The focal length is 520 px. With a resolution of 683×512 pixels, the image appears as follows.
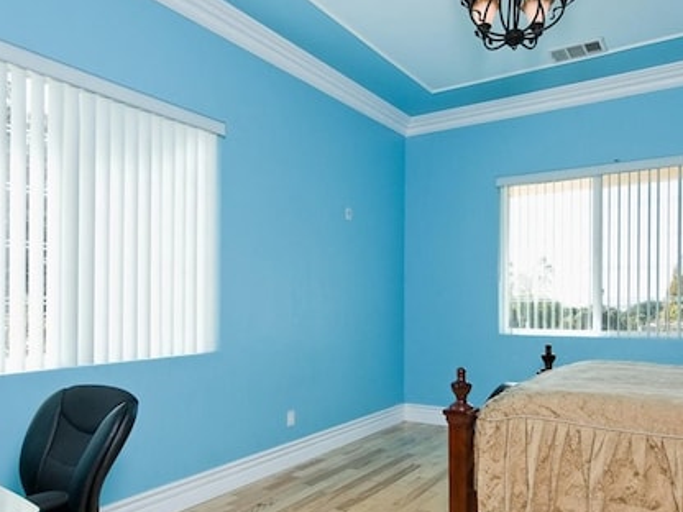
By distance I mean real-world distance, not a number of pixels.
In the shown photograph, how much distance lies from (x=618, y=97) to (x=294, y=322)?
3189 mm

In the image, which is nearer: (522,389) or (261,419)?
(522,389)

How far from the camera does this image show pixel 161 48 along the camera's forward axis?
3.09 metres

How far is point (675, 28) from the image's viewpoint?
10.9 feet

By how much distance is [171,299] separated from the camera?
3106 mm

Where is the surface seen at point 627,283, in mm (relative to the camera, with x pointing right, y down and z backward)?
(2354, 222, -4014)

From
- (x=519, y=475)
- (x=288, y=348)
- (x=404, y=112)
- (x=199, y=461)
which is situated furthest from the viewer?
(x=404, y=112)

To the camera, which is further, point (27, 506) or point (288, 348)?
point (288, 348)

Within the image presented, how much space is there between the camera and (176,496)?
9.69ft

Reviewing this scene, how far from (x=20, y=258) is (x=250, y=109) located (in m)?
1.72

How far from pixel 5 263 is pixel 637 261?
4170mm

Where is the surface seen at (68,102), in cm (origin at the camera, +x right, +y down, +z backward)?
(-131, -73, -271)

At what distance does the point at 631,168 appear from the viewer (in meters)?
4.01

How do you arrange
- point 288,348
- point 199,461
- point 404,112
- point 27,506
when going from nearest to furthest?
1. point 27,506
2. point 199,461
3. point 288,348
4. point 404,112

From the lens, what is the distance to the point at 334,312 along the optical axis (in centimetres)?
424

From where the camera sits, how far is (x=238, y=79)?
3.54 meters

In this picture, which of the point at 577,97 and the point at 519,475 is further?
the point at 577,97

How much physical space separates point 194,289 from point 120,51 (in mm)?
1333

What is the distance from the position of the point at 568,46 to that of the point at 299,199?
2212 millimetres

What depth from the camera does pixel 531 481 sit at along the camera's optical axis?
7.03ft

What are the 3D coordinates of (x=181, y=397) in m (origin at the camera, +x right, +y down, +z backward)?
(-0.92, 0.83, -3.05)

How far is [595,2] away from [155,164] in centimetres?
278

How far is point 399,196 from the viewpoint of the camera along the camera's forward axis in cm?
521
